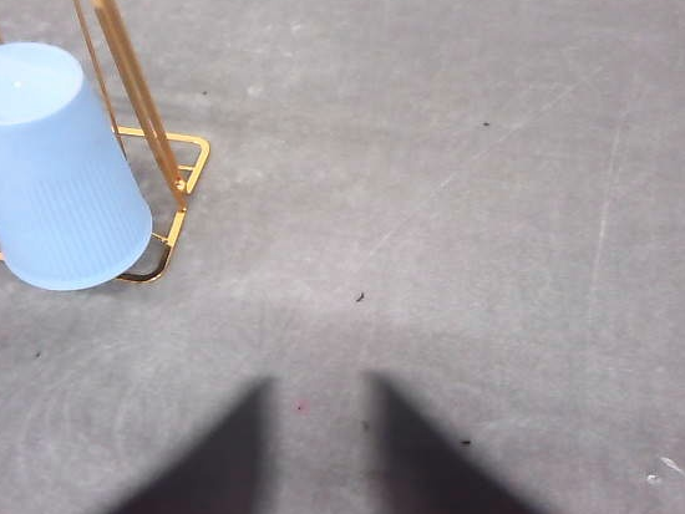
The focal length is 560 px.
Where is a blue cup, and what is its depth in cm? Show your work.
Position in the image: (70, 217)
Endpoints: (5, 45), (95, 284)
Span in pixels = sqrt((95 - 5)^2 + (284 - 45)^2) = 255 px
Real span ≈ 12.3 cm
Distance = focal length * real span / span in pixels = 560 * 12.3 / 255 = 27.0 cm
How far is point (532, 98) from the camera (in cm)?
44.7
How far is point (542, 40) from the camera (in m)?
0.488
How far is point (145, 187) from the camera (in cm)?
40.3
